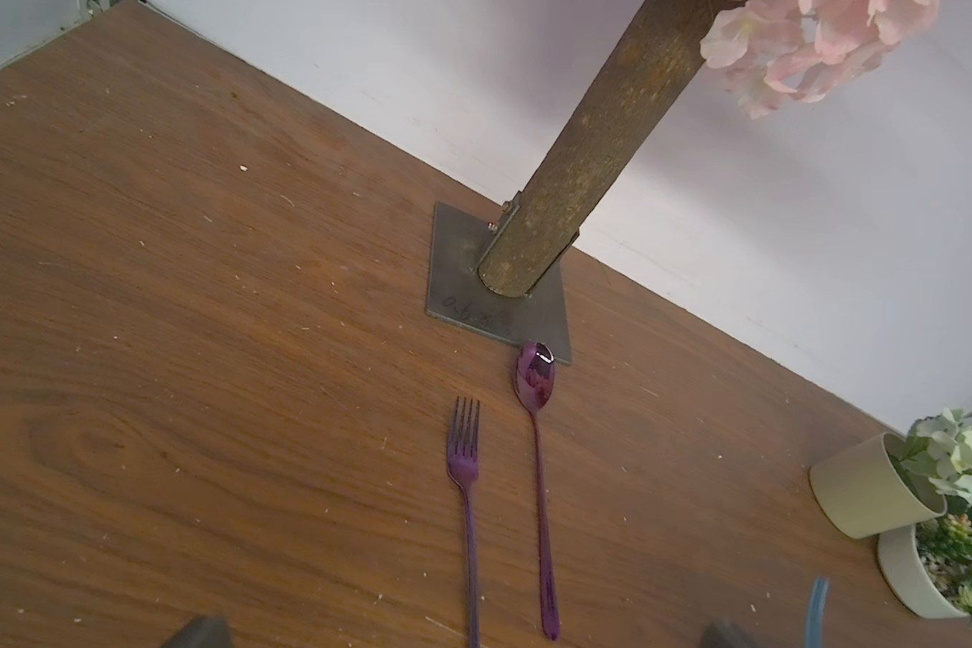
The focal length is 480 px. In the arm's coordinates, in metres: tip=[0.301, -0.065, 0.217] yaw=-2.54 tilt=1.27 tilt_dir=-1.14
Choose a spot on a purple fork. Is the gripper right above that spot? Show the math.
Purple fork: pixel (470, 522)
Spot straight below the gripper: below the image
Offset right in the image ≈ 0.106 m
Offset up in the image ≈ 0.121 m
Image right, in the arm's axes = (cos(yaw), sin(yaw)) = (cos(-2.54), sin(-2.54)) = (-0.824, -0.566)
Image up, in the arm's axes = (-sin(yaw), cos(yaw)) = (0.566, -0.824)
Move = offset right × image right + offset up × image up = 0.106 × (-0.824, -0.566) + 0.121 × (0.566, -0.824) = (-0.019, -0.160) m
New position = tip + move = (0.301, -0.065) + (-0.019, -0.160) = (0.282, -0.225) m
Distance to move = √((-0.019)² + (-0.160)²) = 0.161 m
Lined up (within 0.02 m)? 0.161 ≥ 0.02, so no
